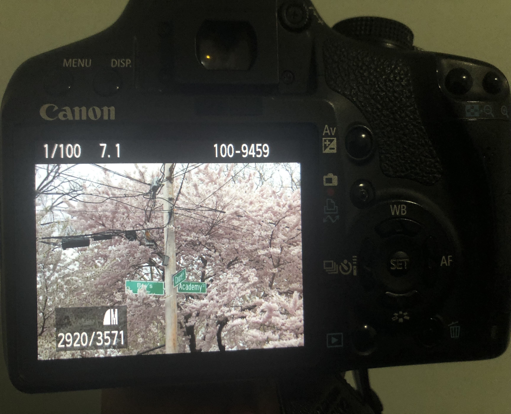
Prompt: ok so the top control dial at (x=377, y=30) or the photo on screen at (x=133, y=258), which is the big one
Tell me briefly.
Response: The photo on screen, I'd say.

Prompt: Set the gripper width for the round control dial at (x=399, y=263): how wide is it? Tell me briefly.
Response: 2.9 centimetres, roughly.

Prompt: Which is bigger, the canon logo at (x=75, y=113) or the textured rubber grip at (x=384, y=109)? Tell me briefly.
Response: I'd go with the textured rubber grip.

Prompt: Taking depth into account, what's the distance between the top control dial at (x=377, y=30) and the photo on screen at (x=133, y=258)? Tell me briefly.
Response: 7.9 centimetres or so.

